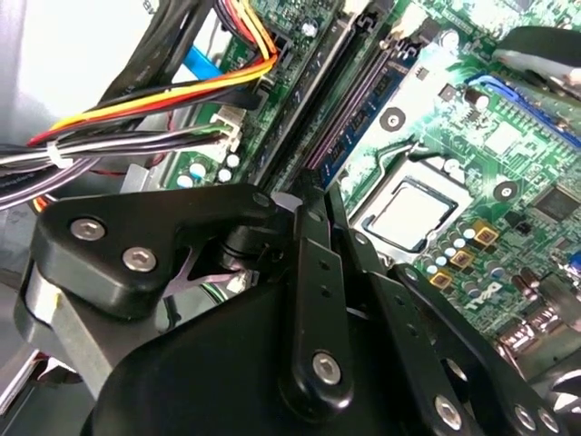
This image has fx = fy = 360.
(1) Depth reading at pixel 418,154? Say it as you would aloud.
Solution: Eighteen centimetres
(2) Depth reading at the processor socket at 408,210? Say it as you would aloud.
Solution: Nineteen centimetres
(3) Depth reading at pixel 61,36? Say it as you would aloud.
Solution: Seventeen centimetres
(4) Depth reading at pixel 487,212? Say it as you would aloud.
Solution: Twenty centimetres
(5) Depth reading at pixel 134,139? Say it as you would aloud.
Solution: Twelve centimetres
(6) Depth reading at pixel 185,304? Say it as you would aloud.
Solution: Twenty-five centimetres
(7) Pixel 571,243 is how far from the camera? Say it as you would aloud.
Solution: Twenty-one centimetres
